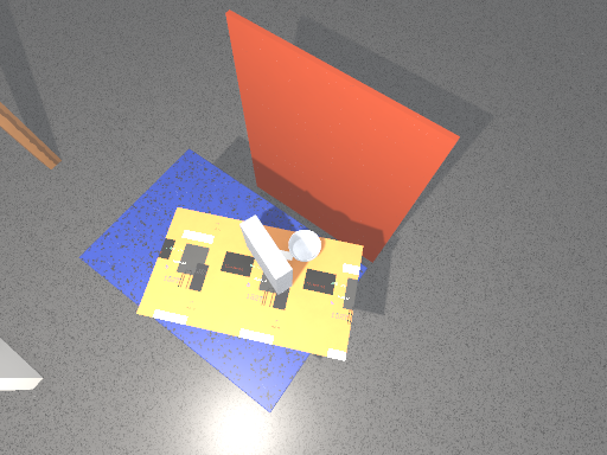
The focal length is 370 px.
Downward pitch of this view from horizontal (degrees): 67
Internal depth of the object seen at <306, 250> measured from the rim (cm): 4.5
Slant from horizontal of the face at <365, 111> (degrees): 90
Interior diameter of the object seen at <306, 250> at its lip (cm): 10.5
